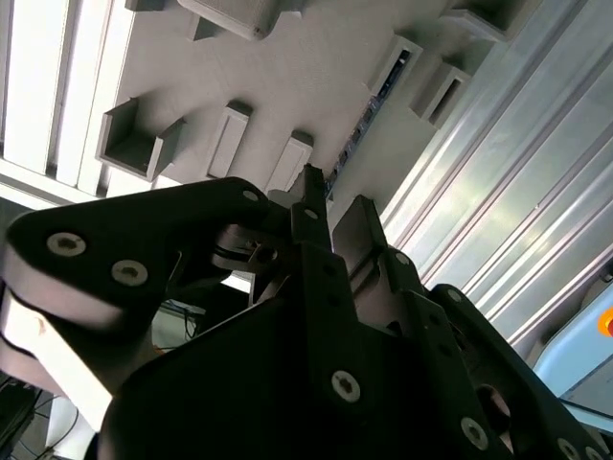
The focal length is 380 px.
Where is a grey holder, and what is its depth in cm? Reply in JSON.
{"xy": [130, 150], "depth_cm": 25.8}
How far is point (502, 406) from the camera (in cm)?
9.6
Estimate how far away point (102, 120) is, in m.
0.228
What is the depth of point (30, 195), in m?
0.306
